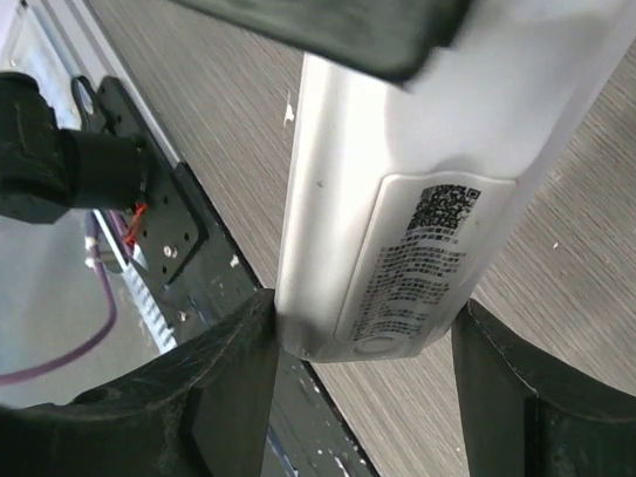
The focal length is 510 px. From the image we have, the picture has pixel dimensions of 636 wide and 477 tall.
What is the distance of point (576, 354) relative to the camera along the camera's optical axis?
0.230 metres

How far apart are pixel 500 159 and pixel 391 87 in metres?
0.023

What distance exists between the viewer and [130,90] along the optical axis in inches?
18.65

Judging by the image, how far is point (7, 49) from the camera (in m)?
0.638

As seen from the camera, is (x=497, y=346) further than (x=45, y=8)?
No

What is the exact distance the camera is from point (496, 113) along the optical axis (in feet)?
0.239

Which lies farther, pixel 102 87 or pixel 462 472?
pixel 102 87

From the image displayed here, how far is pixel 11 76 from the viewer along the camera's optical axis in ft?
1.209

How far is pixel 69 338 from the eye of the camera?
1.792 feet

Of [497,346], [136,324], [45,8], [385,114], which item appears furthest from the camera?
[45,8]

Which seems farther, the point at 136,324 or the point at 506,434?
the point at 136,324

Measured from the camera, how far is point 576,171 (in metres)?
0.229

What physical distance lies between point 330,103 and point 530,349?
0.060 m

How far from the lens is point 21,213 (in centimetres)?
37.6

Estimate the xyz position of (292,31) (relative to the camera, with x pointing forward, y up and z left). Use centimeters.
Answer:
(4.9, 2.0, 0.2)

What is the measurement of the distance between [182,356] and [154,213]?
360 mm

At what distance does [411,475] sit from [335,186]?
0.845 ft

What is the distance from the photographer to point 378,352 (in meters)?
0.131

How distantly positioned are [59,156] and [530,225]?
1.056 feet

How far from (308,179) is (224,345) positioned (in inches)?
1.47

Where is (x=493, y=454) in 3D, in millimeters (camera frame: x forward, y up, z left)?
(94, -42, -34)

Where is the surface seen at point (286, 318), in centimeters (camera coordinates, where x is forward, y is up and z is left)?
(12.5, -1.9, 0.7)

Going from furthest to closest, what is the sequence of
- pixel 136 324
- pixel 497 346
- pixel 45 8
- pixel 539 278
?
pixel 45 8
pixel 136 324
pixel 539 278
pixel 497 346
